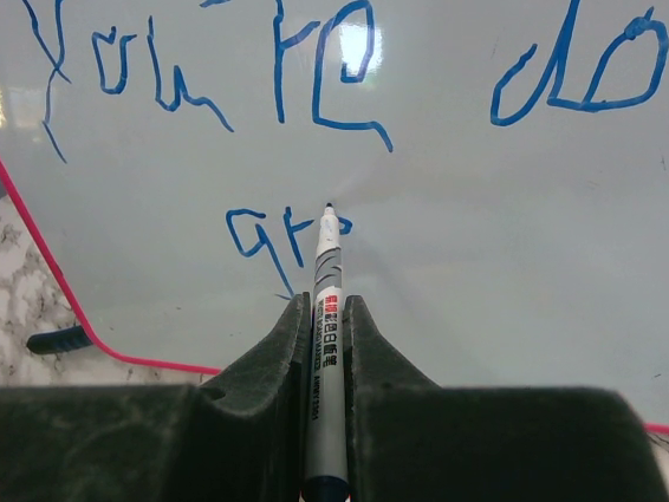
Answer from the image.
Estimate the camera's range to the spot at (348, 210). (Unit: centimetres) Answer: 20.6
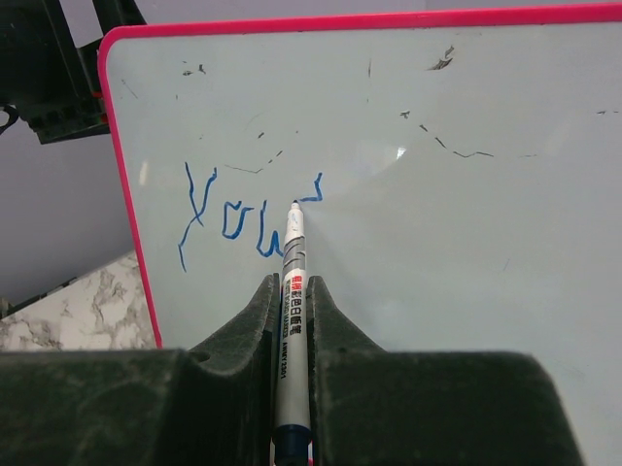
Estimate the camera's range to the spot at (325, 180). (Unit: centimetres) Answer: 19.5
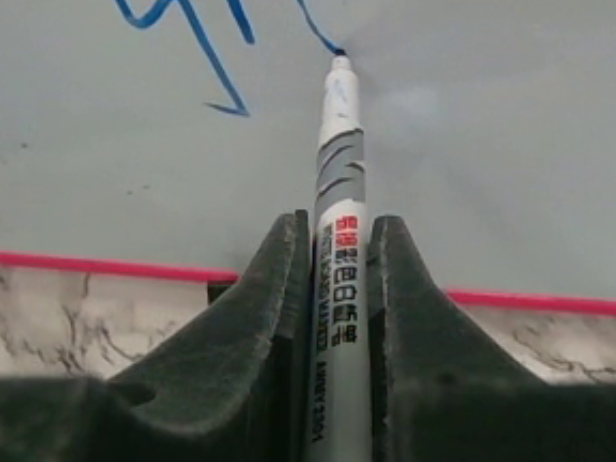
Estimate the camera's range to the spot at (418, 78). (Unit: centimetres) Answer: 20.1
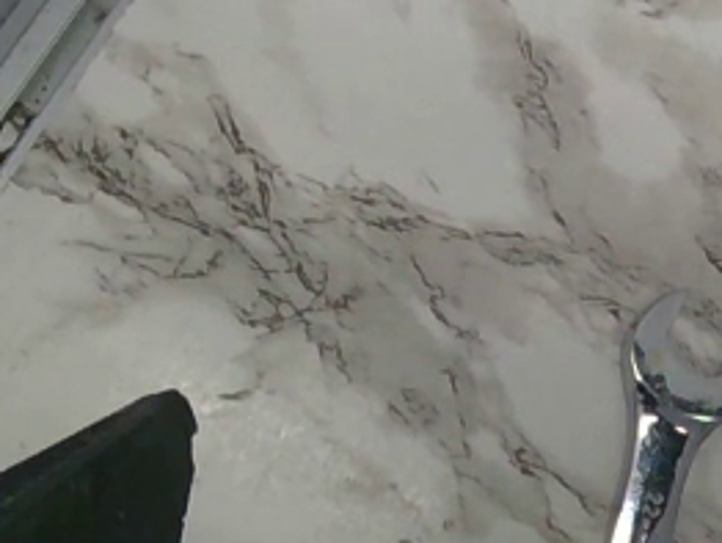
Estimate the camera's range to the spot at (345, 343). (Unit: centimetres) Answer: 33.7
